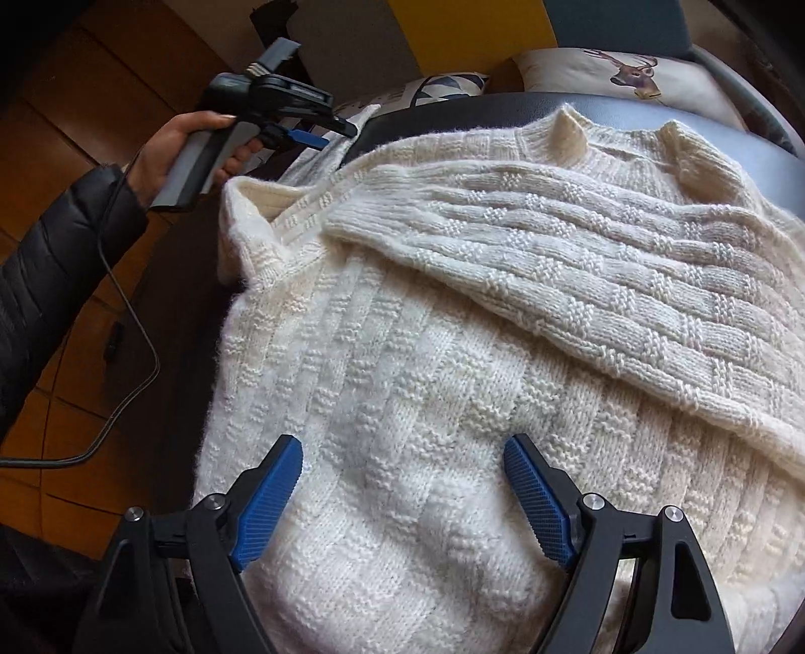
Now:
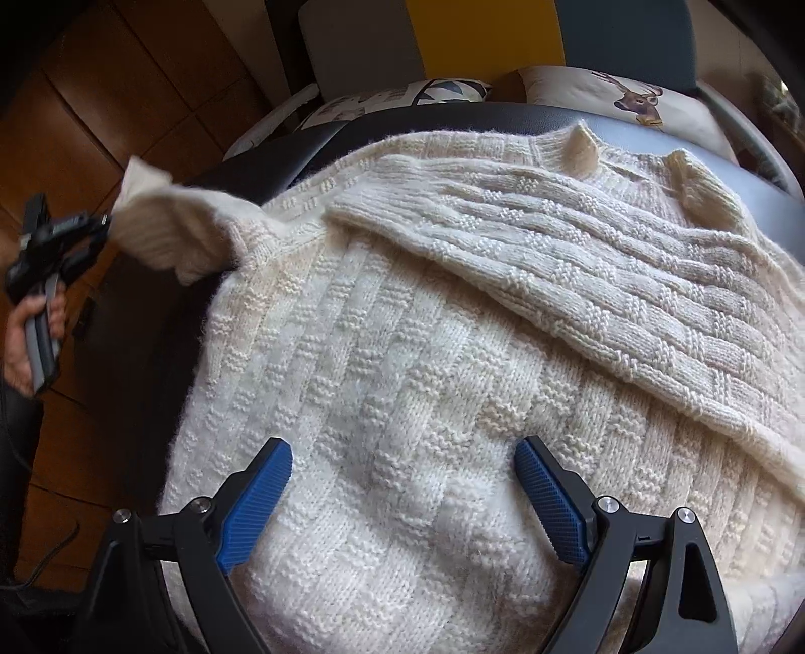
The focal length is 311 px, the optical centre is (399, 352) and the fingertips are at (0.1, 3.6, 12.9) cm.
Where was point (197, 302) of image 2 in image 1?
[212, 323]
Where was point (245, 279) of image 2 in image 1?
[253, 302]
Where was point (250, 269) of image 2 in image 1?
[257, 292]
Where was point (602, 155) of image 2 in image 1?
[592, 138]
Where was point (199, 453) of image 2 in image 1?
[222, 461]
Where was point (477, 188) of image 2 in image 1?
[462, 191]
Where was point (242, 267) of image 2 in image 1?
[249, 289]
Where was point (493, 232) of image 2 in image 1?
[477, 234]
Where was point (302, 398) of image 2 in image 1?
[307, 408]
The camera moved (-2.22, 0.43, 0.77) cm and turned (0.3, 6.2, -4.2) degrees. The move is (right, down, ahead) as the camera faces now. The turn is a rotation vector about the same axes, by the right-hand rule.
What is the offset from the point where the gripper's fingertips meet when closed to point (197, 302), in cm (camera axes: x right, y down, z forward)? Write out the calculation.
Match in image 1: (212, 323)
Lens distortion: too large to triangulate
Estimated depth ≈ 25.4 cm
Right of the camera ≈ -19.8 cm
Down from the camera ≈ -4.9 cm
From the fingertips = (right, down, depth) − fingertips = (-19.8, -4.9, 25.4) − (0.1, 3.6, 12.9) = (-19.9, -8.5, 12.5) cm
Between the fingers? no
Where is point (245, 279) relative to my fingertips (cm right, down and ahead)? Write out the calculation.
Match in image 1: (253, 302)
Lens distortion: significant, but it mostly cancels in the depth
Without the rotation = (253, 302) rotated by (-0.3, -6.2, 4.2) degrees = (214, 288)
Parallax in x = 214 − 245 = -31 px
Pixels from centre = 214 − 399 = -185 px
Depth = (focal length × move right − pixels from centre × move ahead) ÷ parallax = (311 × (-2.22) − (-185) × 0.77) ÷ (-31) = (-690.42 − (-142.45)) ÷ (-31) = -547.97 ÷ (-31) = 17.7 cm
Right of the camera ≈ -9.9 cm
Down from the camera ≈ -4.7 cm
From the fingertips = (right, down, depth) − fingertips = (-9.9, -4.7, 17.7) − (0.1, 3.6, 12.9) = (-10.0, -8.3, 4.8) cm
Between the fingers? no
